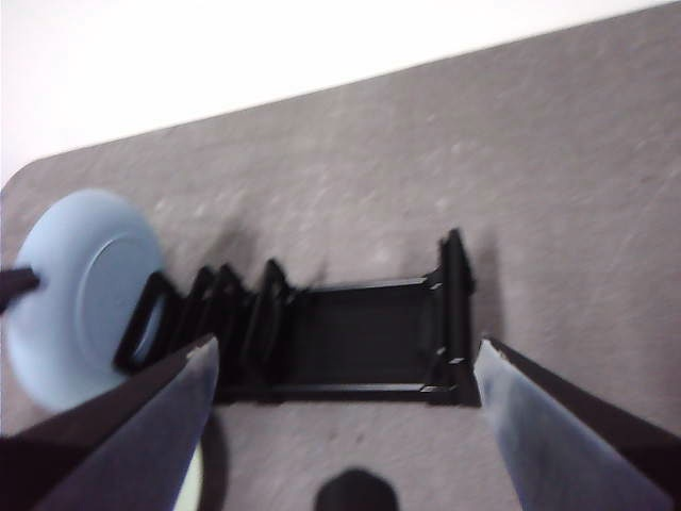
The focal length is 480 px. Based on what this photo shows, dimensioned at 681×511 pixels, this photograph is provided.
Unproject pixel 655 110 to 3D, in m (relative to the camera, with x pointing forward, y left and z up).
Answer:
(0.483, -0.308, 0.144)

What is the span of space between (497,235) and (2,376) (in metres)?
0.595

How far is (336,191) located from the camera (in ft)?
1.893

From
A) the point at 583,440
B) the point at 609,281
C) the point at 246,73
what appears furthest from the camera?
the point at 246,73

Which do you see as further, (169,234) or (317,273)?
(169,234)

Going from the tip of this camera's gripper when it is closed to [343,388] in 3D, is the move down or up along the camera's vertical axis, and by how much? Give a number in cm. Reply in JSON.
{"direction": "down", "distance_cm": 8.4}

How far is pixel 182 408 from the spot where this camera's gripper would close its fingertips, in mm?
47

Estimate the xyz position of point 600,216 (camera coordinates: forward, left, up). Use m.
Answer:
(0.431, -0.225, 0.033)

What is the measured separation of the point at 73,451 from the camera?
0.071 m

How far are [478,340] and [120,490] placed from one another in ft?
1.159

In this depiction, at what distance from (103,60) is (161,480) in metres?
0.800

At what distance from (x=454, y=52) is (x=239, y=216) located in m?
0.373

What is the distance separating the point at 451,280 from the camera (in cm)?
35.6

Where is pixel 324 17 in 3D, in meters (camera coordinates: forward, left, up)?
(0.650, 0.034, 0.319)

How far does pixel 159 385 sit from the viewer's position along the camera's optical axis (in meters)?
0.096

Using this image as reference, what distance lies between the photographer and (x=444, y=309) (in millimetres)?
342

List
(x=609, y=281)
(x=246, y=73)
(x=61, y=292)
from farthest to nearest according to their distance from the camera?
(x=246, y=73) > (x=609, y=281) > (x=61, y=292)

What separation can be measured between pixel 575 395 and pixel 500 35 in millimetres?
649

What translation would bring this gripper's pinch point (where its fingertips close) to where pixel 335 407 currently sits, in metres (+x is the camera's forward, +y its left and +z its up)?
(0.275, 0.011, -0.105)

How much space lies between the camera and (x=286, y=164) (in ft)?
2.115

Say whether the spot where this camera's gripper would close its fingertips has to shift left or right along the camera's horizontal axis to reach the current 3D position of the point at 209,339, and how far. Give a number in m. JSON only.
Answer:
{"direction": "left", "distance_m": 0.036}

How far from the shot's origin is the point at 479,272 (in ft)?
1.448

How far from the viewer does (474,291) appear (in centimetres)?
42.9

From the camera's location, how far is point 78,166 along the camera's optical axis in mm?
847

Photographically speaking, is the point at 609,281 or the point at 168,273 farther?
the point at 168,273

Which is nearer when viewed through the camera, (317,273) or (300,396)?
(300,396)

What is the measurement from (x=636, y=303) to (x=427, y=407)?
0.596 feet
